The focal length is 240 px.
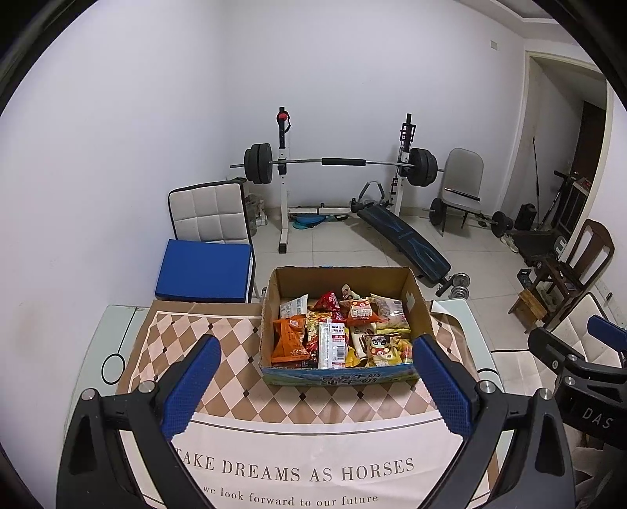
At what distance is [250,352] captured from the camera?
498 millimetres

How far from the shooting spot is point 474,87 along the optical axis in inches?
61.19

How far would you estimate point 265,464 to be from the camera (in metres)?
0.312

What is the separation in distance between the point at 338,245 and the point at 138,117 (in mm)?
1800

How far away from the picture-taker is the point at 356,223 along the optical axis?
95.54 inches

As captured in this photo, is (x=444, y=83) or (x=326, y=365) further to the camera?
(x=444, y=83)

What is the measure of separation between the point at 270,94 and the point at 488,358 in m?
2.394

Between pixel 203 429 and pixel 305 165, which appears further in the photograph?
pixel 305 165

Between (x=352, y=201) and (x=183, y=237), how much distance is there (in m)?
1.898

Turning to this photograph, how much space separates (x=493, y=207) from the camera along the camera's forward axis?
2534 millimetres

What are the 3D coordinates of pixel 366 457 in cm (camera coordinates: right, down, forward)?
(9.2, 34.6, 32.4)

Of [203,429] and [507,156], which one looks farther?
[507,156]

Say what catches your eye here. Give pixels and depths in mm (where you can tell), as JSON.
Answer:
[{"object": "orange bag", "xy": [289, 340], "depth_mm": 456}, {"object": "barbell rack", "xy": [283, 195]}, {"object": "glass table", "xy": [98, 345]}, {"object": "blue-cushioned chair", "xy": [204, 269], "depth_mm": 958}, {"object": "brown cardboard box", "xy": [419, 303], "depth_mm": 487}, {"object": "white panda-printed pack", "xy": [379, 346], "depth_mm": 443}]

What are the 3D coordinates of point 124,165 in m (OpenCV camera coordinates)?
(-0.676, -0.355, 0.598)

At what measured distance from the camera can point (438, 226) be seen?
242.7 cm

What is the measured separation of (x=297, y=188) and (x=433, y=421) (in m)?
2.447

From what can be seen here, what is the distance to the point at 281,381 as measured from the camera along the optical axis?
1.352 feet

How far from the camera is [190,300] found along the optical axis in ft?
2.902
